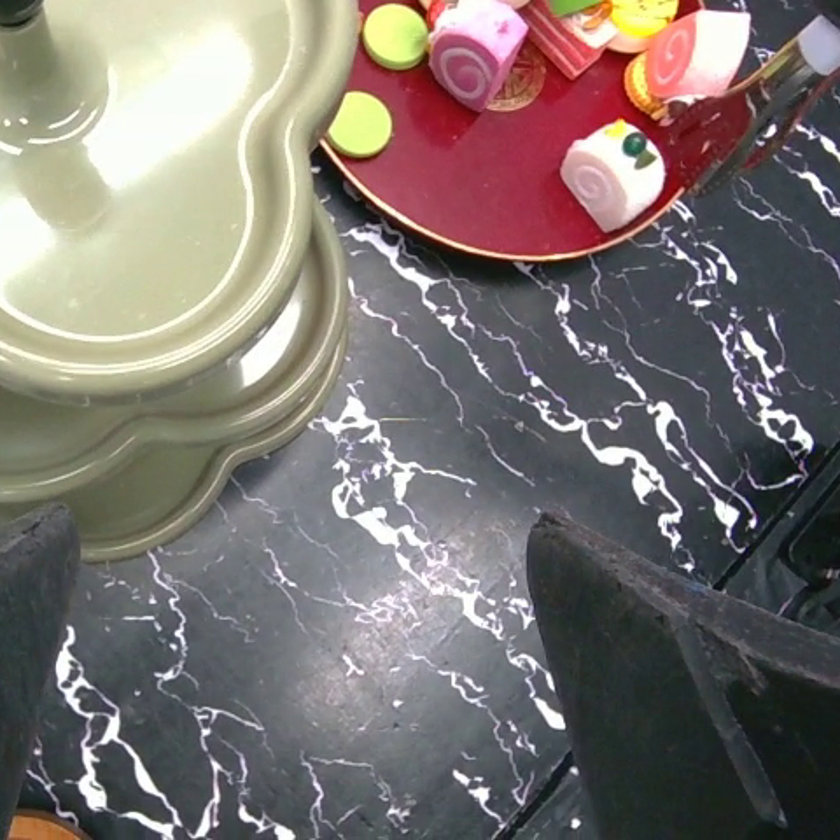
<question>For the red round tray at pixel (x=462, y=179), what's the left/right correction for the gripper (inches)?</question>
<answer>4.0 inches to the right</answer>
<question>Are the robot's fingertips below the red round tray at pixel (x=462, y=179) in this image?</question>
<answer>yes</answer>
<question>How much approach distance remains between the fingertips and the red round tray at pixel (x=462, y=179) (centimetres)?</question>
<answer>~36.6 centimetres</answer>
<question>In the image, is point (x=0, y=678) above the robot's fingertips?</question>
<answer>no</answer>
